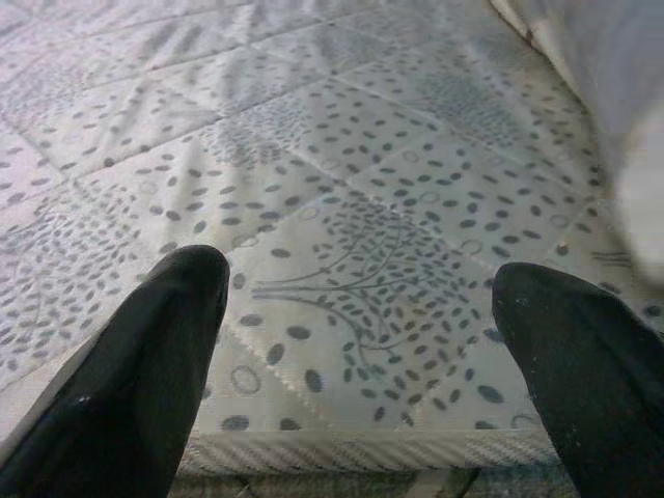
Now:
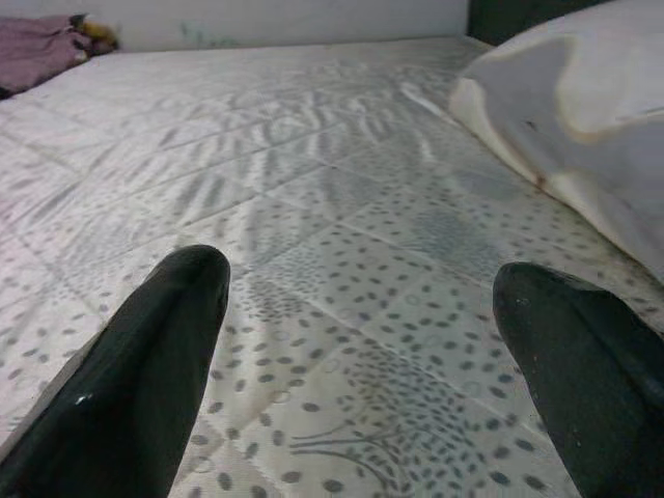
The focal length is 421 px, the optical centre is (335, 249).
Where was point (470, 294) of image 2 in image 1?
[478, 155]
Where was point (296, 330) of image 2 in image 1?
[271, 176]
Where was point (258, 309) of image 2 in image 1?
[229, 154]
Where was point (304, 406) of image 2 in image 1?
[273, 251]
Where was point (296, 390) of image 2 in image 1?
[265, 235]
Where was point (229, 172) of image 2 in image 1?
[209, 22]
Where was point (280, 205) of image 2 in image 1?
[266, 57]
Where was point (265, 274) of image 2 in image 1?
[240, 121]
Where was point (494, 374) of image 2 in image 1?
[498, 234]
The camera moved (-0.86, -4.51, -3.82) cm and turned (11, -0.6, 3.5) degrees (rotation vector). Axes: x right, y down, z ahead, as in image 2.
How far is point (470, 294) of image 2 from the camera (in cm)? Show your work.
In image 1: (478, 155)
Lens distortion: small
Without the rotation = (478, 155) rotated by (-11, 0.6, -3.5) degrees = (476, 229)
Shift in y = 229 - 294 = -65 px
Pixels from centre = 229 - 249 = -20 px
Depth = (focal length * move down - pixels from centre * move ahead) / shift = (421 * (-4.51) - (-20) * (-3.82)) / (-65) = (-1898.71 - 76.4) / (-65) = -1975.11 / (-65) = 30.4 cm
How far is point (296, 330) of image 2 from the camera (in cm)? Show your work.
In image 1: (271, 176)
Lens distortion: small
Without the rotation = (271, 176) rotated by (-11, 0.6, -3.5) degrees = (275, 261)
Shift in y = 261 - 330 = -69 px
Pixels from centre = 261 - 249 = 12 px
Depth = (focal length * move down - pixels from centre * move ahead) / shift = (421 * (-4.51) - 12 * (-3.82)) / (-69) = (-1898.71 - (-45.84)) / (-69) = -1852.87 / (-69) = 26.9 cm
